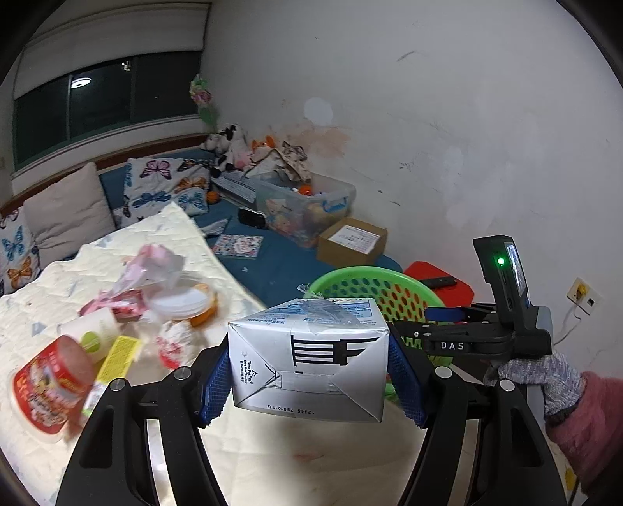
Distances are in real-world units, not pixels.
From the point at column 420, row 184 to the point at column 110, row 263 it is 100.6cm.
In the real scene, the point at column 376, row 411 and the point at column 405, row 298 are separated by 42.3cm, point to point.
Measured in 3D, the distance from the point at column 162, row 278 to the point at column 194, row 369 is 21.6cm.
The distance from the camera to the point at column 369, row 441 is 17.8cm.
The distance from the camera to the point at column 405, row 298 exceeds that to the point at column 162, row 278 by 22.1cm.
